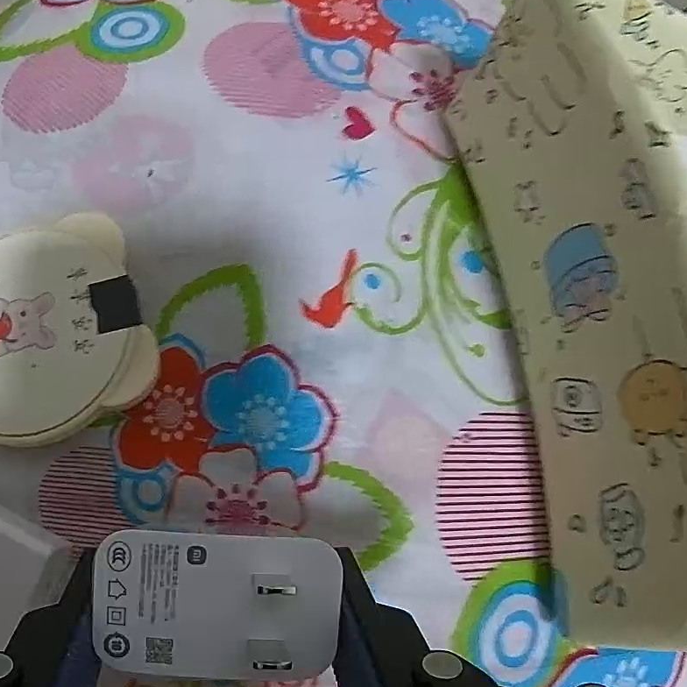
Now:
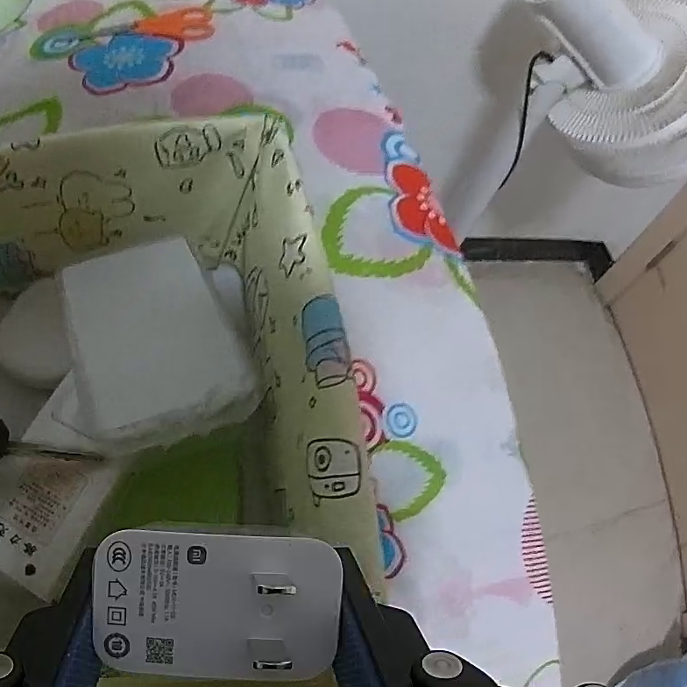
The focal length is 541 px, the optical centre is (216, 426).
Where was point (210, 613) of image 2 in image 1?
moved
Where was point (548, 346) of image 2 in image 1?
hidden
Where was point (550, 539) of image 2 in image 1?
hidden
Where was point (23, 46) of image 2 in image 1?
out of view
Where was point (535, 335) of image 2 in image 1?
hidden
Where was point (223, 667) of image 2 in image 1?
on the gripper
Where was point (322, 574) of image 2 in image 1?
moved
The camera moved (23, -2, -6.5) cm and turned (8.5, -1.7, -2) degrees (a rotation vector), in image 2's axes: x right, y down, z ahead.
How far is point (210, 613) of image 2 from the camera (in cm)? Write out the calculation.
Same point in image 1: it moved, so can't triangulate
Estimated depth ~ 9.5 cm
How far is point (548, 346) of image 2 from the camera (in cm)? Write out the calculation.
Same point in image 1: hidden, so can't triangulate
Estimated depth ~ 103.8 cm
